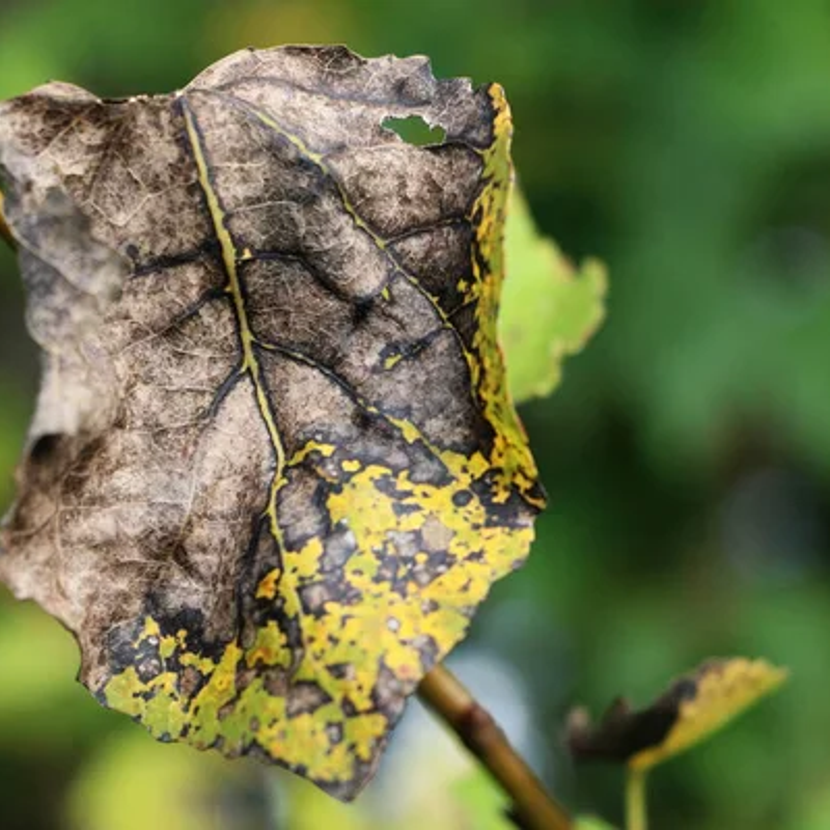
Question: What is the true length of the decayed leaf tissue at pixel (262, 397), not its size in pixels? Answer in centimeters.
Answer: 6.0 centimeters end to end.

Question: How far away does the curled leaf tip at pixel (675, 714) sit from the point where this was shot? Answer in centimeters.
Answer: Estimated at 21.3 centimeters.

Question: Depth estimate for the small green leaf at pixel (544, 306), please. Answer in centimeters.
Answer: Maybe 24.0 centimeters.

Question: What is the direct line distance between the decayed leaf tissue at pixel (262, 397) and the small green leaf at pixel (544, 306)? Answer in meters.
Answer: About 0.070 meters, straight-line.

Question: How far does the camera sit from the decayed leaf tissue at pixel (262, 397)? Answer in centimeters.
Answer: Around 18.0 centimeters.

